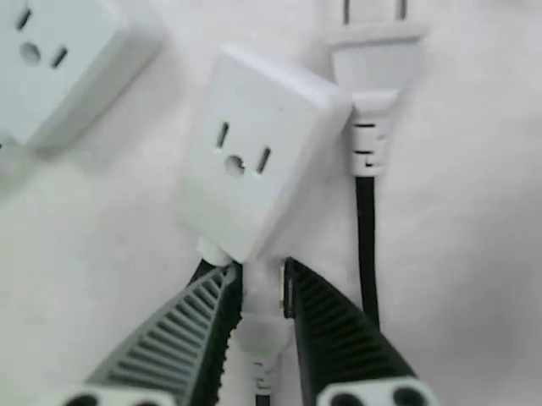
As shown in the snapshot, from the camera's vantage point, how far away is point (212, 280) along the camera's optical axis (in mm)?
114

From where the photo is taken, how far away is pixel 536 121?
0.317 ft

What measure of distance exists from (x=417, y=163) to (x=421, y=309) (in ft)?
0.15

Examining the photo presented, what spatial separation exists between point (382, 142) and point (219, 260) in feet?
0.19

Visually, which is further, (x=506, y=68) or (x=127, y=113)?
(x=127, y=113)

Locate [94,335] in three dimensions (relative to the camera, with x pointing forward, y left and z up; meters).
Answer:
(0.146, 0.063, -0.052)

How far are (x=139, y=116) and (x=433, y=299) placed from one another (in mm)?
104

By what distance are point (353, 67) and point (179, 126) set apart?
0.169 feet

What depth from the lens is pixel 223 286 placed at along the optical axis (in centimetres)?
11.1

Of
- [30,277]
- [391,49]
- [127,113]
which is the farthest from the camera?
[30,277]

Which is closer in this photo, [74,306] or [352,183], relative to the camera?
[352,183]

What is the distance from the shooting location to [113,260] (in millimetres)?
133

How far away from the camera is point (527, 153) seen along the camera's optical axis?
0.10 metres

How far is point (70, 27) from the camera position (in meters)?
0.09

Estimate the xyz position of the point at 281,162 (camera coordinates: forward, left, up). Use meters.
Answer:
(0.094, -0.005, 0.009)

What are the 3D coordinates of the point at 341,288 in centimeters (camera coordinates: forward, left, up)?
(12.5, -2.6, -2.9)

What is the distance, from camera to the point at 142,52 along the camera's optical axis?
104 millimetres

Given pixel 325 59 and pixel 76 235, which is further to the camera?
pixel 76 235

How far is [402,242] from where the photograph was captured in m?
0.11

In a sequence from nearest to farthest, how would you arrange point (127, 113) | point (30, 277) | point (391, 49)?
point (391, 49) → point (127, 113) → point (30, 277)

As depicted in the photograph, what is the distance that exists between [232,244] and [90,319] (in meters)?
0.07

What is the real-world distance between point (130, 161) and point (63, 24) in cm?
4.1

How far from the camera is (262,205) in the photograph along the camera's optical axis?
0.328 feet
